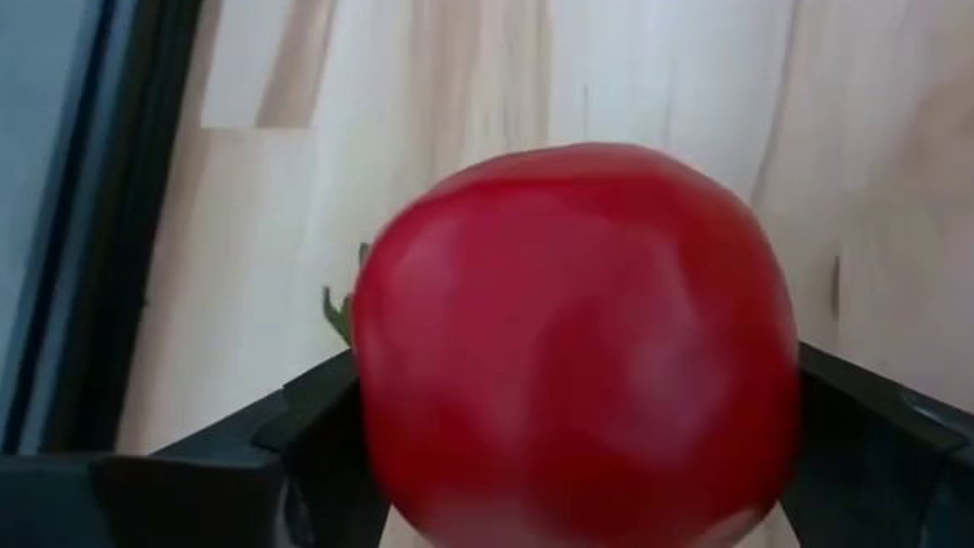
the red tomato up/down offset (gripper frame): 0.9 inches up
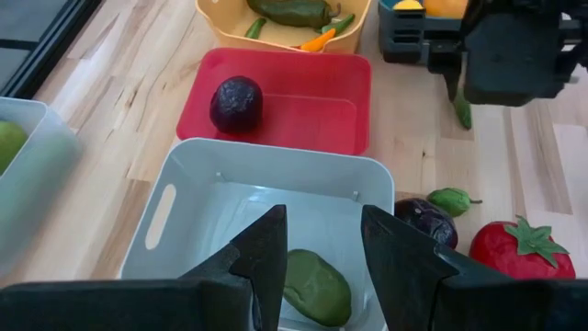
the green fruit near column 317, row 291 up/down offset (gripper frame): 4.5 inches down
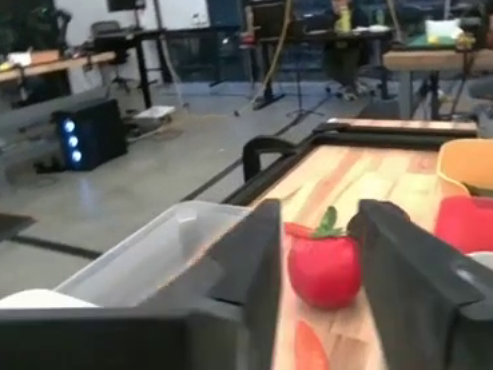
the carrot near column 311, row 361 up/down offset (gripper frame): 7.7 inches down
